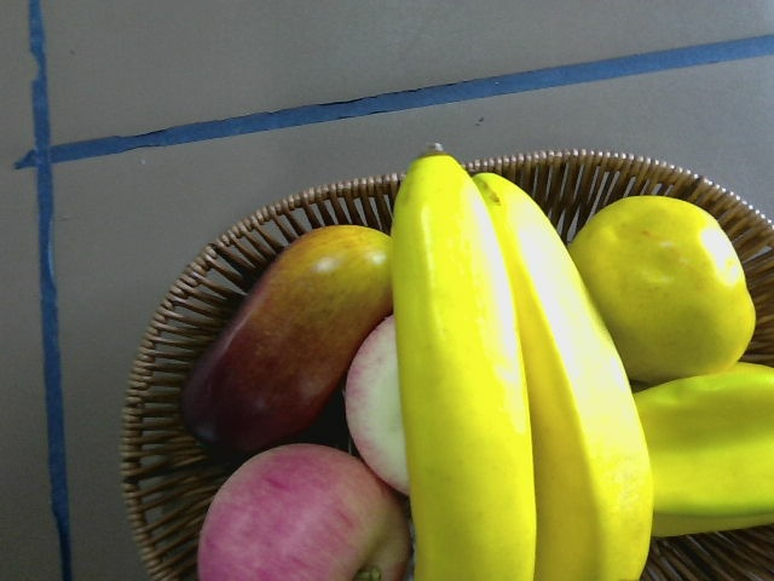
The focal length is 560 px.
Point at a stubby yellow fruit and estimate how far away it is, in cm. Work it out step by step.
Position in the image: (659, 283)
Endpoints: (627, 198), (710, 372)
Span in pixels = sqrt((710 - 627)^2 + (372 - 198)^2) = 193 px
Actual span ≈ 7.2 cm
Depth = focal length * actual span / span in pixels = 560 * 7.2 / 193 = 20.9 cm
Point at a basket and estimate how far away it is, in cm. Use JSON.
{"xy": [171, 363], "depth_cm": 26.3}
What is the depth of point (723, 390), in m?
0.207
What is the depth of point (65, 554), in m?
0.298
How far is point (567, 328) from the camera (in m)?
0.188
